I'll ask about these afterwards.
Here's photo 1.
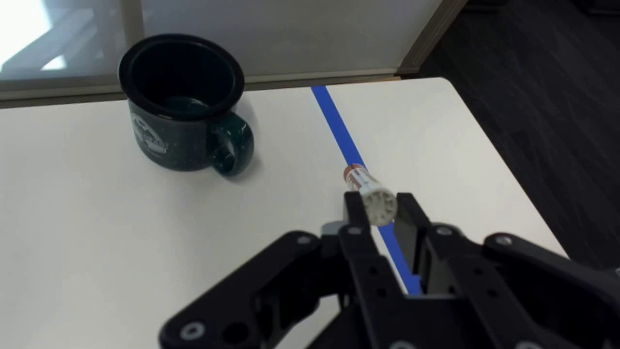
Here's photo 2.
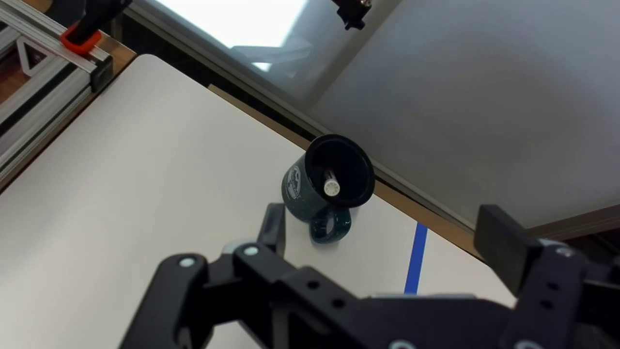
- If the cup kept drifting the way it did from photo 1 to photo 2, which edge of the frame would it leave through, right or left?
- Right.
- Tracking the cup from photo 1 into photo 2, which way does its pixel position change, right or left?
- Right.
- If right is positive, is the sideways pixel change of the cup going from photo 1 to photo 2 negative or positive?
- Positive.
